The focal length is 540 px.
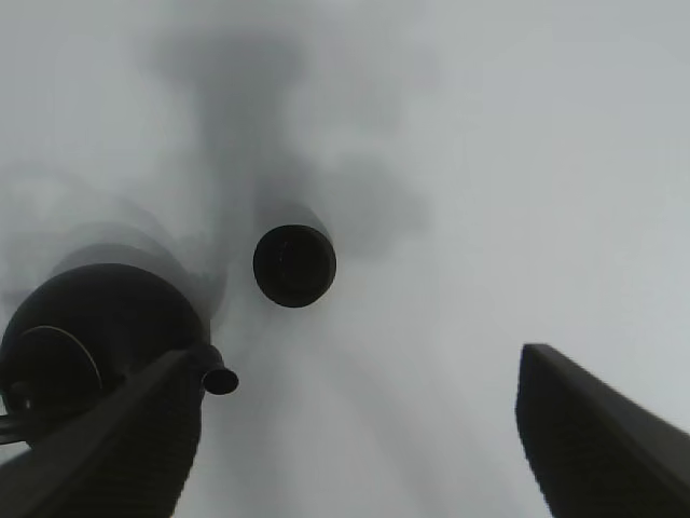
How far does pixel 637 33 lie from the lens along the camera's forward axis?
0.933 feet

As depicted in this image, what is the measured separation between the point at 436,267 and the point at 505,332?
5.5 centimetres

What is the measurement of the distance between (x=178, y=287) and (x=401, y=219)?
0.16 m

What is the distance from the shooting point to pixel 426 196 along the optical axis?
1.052 ft

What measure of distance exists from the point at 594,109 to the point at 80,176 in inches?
12.73

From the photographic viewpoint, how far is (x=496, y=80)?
0.30m

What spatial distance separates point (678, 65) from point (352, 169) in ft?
0.59

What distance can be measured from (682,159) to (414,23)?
162 millimetres

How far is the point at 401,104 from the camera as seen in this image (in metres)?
0.32

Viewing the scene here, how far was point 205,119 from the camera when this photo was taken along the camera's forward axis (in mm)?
348

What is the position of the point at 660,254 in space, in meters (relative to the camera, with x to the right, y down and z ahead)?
(0.167, 0.007, 0.290)

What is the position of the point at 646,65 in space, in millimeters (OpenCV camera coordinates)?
(157, -91, 284)

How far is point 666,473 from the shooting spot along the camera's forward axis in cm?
7.0

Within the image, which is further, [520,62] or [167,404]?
[520,62]

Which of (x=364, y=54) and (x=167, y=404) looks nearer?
(x=167, y=404)

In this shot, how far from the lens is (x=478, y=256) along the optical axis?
0.32 m

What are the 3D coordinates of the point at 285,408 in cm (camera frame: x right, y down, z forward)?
(-4.0, 11.1, 35.7)

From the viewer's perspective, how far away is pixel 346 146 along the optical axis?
331 millimetres

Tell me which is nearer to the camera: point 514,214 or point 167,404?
point 167,404

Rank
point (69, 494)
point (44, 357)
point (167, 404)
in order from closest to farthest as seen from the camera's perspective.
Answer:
1. point (69, 494)
2. point (167, 404)
3. point (44, 357)

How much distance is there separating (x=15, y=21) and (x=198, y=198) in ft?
0.57

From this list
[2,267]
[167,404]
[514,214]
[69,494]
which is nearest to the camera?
[69,494]

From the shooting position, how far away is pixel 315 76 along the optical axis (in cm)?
33.1
